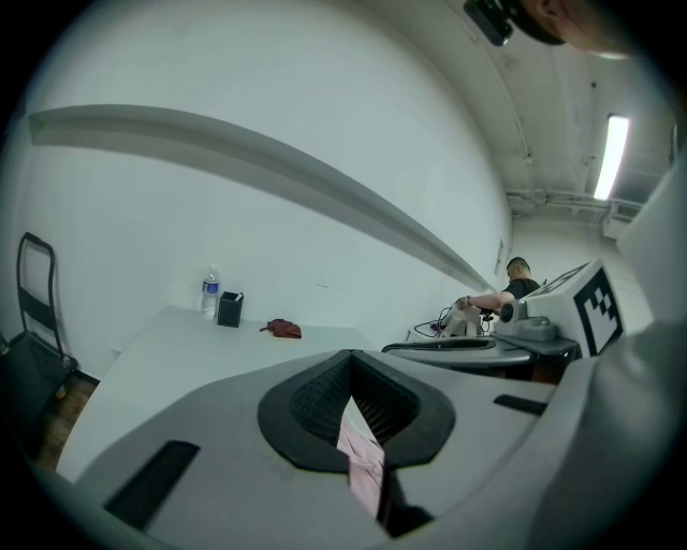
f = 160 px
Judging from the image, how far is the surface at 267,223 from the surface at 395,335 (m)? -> Around 1.122 m.
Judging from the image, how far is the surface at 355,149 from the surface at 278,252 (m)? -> Around 0.538 m.
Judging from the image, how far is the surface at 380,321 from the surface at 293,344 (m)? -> Around 0.627 m.
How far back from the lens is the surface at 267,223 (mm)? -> Maybe 613 mm.
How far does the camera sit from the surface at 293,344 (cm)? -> Maybe 60.0 cm.
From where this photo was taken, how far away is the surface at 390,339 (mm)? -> Looks like 1144 mm.
